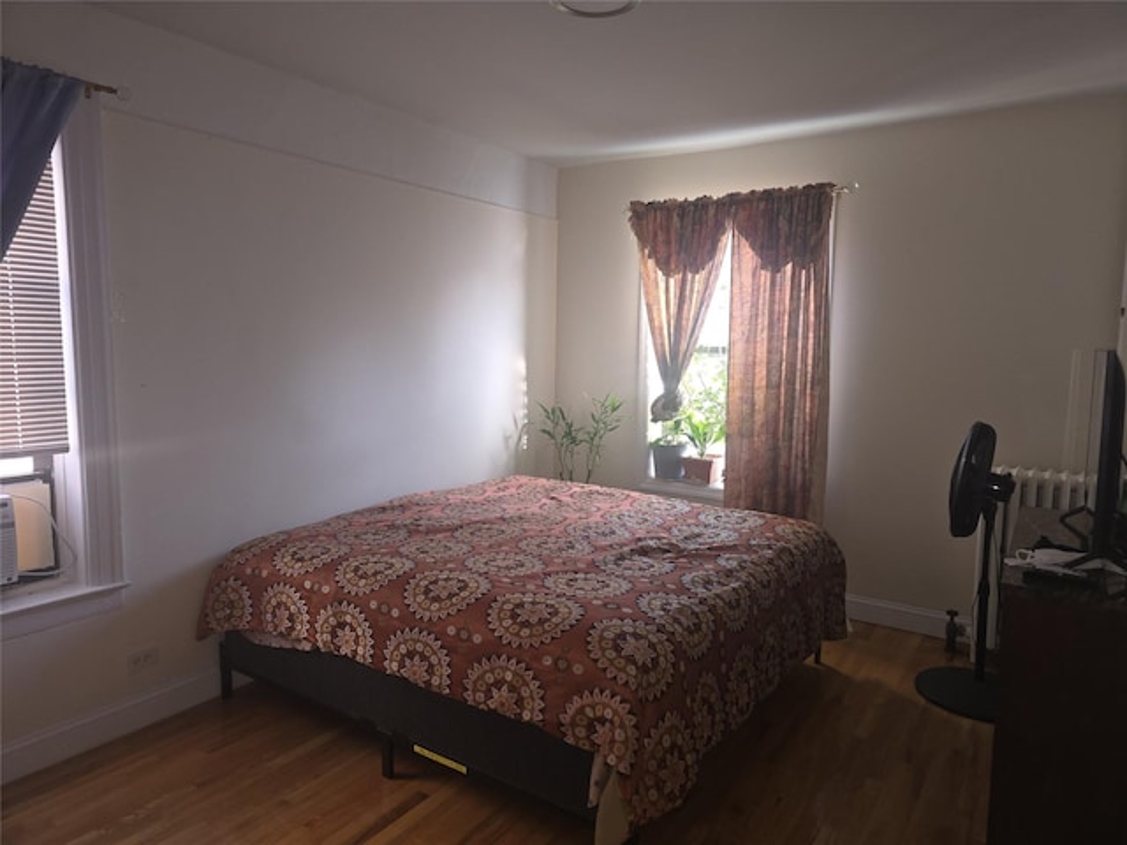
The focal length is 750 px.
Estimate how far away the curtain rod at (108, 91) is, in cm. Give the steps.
Edges: (84, 90), (127, 93)
Physical size ≈ 15.0 cm
Size in the image = sqrt((127 - 84)^2 + (93 - 90)^2) = 43 px
Depth = focal length * physical size / size in the image = 750 * 15.0 / 43 = 261.6 cm
